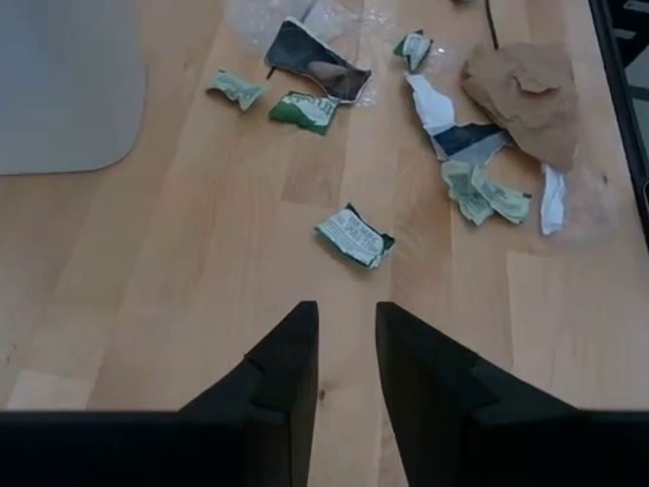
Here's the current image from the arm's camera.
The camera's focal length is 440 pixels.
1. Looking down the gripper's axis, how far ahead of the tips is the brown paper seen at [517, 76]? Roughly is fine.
13 in.
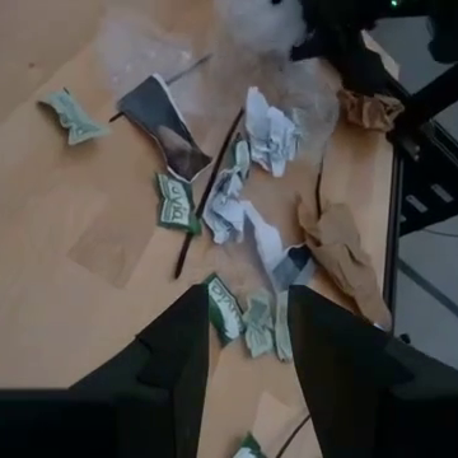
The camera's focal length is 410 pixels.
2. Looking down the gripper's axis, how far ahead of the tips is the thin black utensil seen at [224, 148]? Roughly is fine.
12 in.
